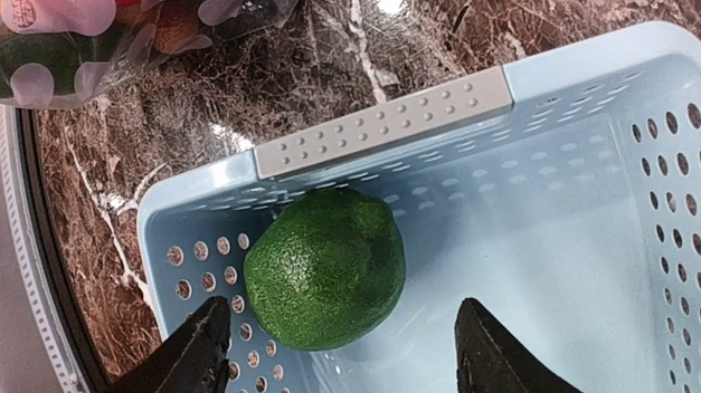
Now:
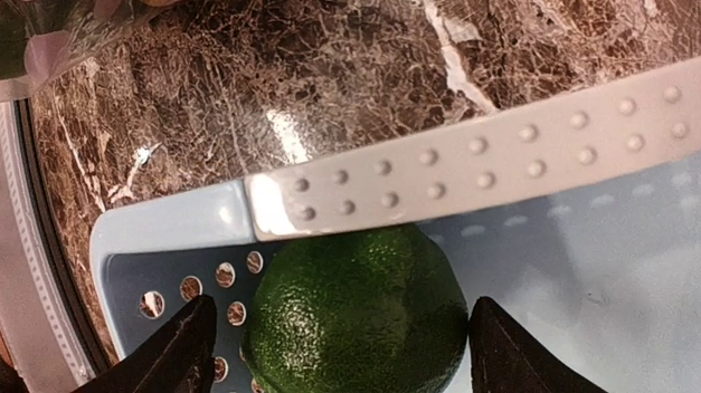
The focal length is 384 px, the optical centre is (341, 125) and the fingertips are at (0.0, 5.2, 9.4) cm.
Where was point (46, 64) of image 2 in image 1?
[92, 85]
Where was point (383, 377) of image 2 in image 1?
[345, 292]
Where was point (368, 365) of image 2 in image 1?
[339, 281]
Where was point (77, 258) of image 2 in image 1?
[78, 268]
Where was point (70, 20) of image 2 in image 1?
[114, 55]
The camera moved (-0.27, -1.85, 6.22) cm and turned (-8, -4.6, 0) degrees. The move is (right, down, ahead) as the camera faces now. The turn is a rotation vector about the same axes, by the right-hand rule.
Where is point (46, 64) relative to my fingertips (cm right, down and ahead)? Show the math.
Same point in image 1: (92, 85)
Lens distortion: too large to triangulate
Depth by eye ≈ 11.5 cm
Right of the camera ≈ -11.3 cm
Down from the camera ≈ -2.4 cm
From the fingertips = (right, down, depth) - fingertips = (-11.3, -2.4, 11.5) - (0.0, 5.2, 9.4) = (-11.3, -7.6, 2.1) cm
Between the fingers? no
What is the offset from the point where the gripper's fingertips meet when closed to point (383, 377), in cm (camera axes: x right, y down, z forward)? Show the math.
Same point in image 1: (345, 292)
Lens distortion: too large to triangulate
Depth by eye ≈ 7.4 cm
Right of the camera ≈ 0.9 cm
Down from the camera ≈ 5.7 cm
From the fingertips = (right, down, depth) - fingertips = (0.9, 5.7, 7.4) - (0.0, 5.2, 9.4) = (0.9, 0.5, -2.0) cm
Between the fingers? yes
